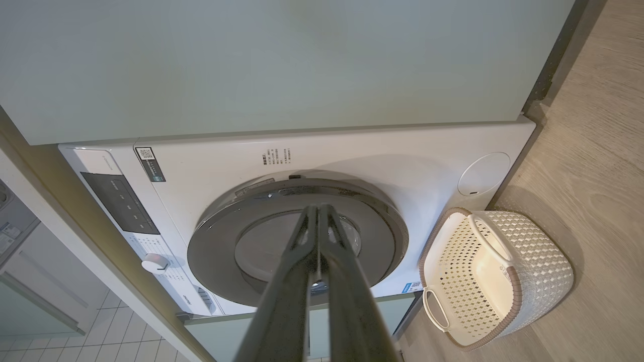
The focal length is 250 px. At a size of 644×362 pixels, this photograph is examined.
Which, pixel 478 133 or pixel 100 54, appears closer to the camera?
pixel 100 54

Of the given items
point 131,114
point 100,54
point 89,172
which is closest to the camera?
point 100,54

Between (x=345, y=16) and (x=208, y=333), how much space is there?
895mm

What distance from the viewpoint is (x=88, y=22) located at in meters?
0.243

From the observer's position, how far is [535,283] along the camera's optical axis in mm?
362

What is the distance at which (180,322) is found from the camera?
712mm

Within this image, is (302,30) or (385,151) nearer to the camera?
(302,30)

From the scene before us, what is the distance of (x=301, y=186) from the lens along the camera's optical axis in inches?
14.99

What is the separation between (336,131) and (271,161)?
113mm

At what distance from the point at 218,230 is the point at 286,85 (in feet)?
0.906

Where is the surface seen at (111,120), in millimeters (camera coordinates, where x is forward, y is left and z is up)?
(310, 273, 80)

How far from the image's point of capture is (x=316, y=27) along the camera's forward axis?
0.939 ft

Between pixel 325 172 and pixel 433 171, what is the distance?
0.681ft

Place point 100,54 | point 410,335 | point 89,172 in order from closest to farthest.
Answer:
point 100,54 → point 89,172 → point 410,335

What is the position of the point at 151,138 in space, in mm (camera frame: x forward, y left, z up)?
(343, 241, 63)

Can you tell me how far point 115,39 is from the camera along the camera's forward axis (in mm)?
258

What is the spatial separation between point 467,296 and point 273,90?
656 millimetres

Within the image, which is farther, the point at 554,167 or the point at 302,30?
the point at 554,167

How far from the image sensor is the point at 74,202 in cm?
41.2

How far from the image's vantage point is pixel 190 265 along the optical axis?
0.470 m

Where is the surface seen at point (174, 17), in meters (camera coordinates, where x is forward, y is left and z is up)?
(0.258, 0.159, 0.180)

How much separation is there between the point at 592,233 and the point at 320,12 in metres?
0.526

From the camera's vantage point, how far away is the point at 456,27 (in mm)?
307
